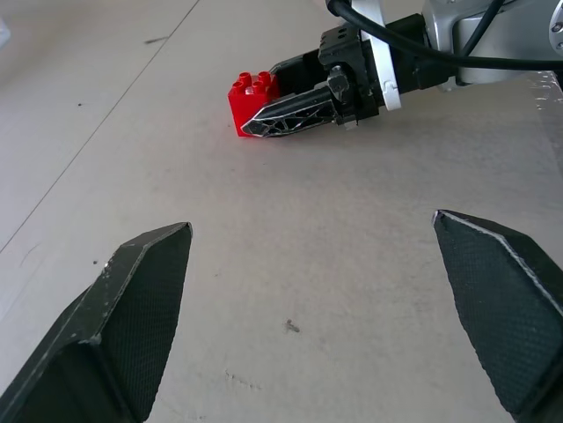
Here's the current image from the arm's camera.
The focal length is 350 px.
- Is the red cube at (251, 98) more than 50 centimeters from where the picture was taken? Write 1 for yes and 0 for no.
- 0
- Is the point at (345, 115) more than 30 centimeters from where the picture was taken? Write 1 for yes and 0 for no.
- 0
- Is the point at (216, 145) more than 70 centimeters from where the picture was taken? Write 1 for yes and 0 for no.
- 0
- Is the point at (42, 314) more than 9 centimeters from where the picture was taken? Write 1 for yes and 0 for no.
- 1
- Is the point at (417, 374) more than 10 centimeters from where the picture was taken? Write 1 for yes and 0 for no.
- 1
